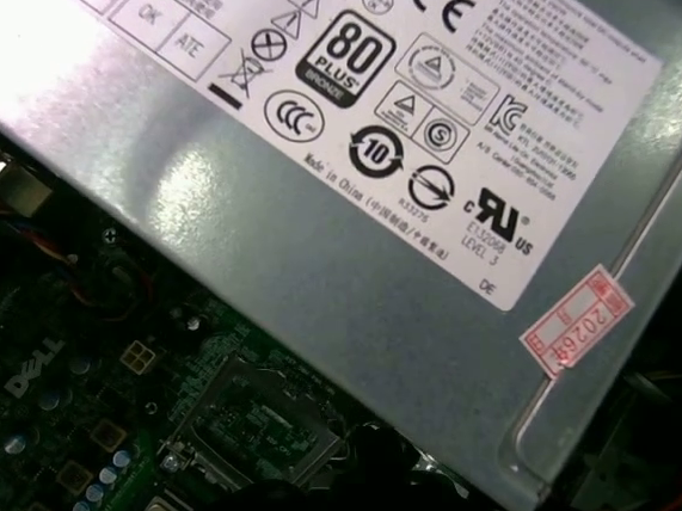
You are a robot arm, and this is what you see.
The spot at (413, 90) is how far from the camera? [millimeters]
61 millimeters
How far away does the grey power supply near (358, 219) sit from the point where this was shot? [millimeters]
58 millimeters
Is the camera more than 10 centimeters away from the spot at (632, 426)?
yes
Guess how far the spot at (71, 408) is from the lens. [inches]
7.1 inches
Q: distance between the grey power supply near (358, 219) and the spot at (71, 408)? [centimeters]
17.5 centimeters
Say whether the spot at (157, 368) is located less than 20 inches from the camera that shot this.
yes
